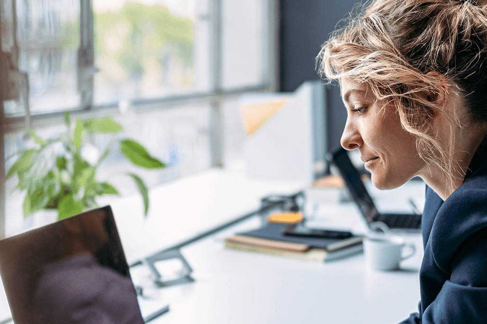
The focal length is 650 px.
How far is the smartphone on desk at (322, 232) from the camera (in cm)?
202.7
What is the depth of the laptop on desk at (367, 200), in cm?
227.3
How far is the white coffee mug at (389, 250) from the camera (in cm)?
178.1
